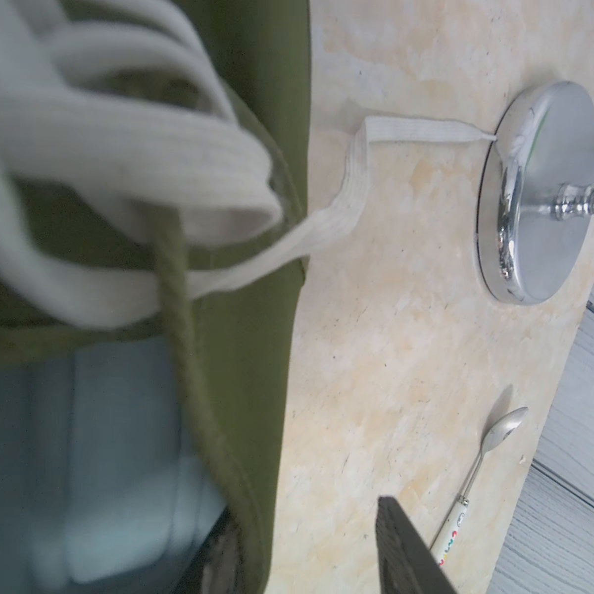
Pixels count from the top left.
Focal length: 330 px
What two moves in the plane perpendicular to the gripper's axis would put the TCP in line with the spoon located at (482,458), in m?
0.156 meters right, then 0.167 meters down

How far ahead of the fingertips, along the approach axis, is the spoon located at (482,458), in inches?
6.4 inches

